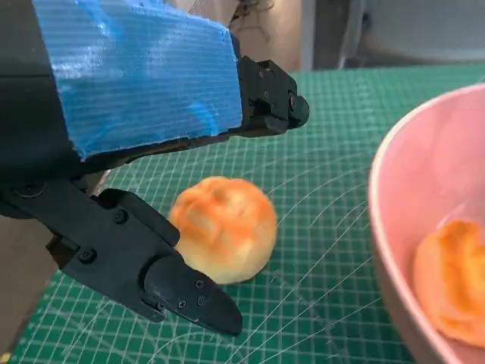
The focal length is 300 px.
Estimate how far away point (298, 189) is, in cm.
25.6
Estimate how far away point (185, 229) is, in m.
0.186
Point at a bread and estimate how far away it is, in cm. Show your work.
Pixel: (455, 280)
Edge pixels: (448, 221), (448, 337)
Span in the image = 337 - 221 = 116 px
Actual span: about 6.0 cm
Depth = focal length * actual span / span in the image = 300 * 6.0 / 116 = 15.5 cm
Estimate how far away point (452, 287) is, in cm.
14.4
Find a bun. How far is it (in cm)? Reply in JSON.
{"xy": [224, 227], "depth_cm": 17.8}
